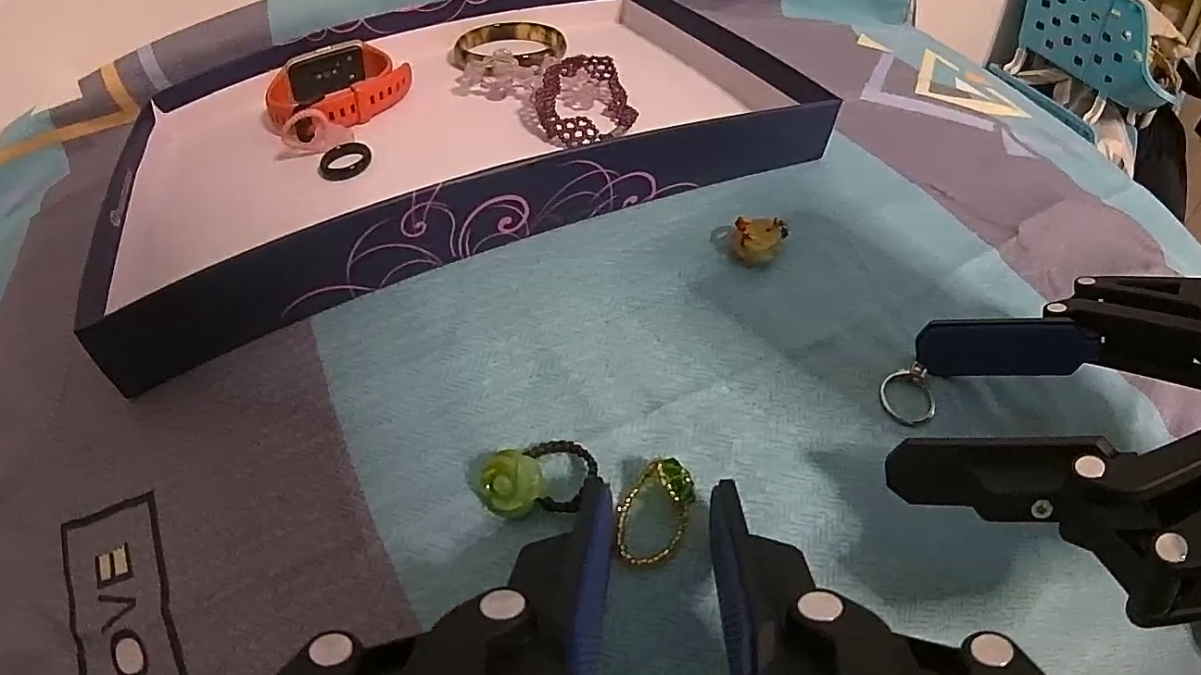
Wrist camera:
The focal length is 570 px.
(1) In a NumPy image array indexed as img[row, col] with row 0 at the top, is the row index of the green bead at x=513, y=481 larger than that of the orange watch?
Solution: yes
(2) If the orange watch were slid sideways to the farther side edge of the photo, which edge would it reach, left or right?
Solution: right
